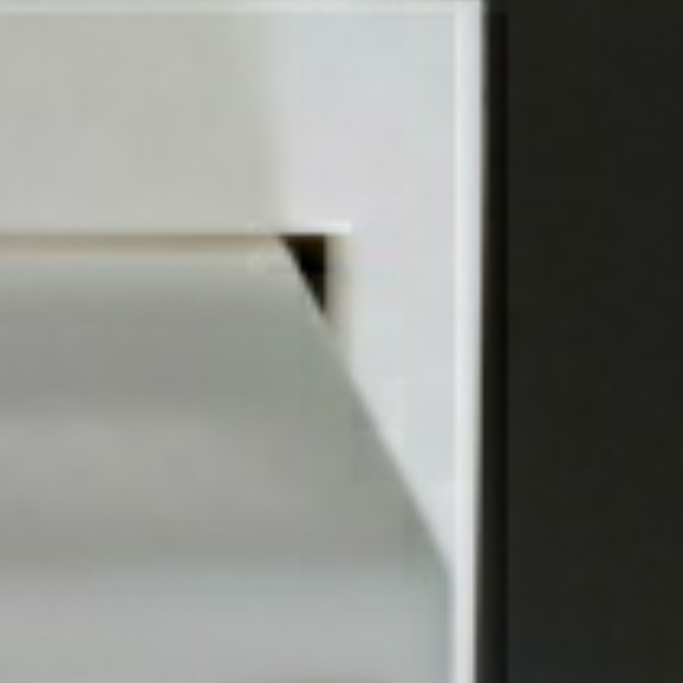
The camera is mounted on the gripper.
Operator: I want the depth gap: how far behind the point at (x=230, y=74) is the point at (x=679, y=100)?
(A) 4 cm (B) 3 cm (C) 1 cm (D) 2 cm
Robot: (A)
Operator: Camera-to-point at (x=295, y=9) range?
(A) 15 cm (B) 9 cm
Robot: (A)
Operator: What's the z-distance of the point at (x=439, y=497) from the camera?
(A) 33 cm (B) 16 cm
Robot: (B)
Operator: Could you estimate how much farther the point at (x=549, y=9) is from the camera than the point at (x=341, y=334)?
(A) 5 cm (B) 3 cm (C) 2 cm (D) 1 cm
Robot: (B)
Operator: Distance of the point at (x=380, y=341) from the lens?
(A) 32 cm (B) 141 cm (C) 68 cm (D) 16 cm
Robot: (D)
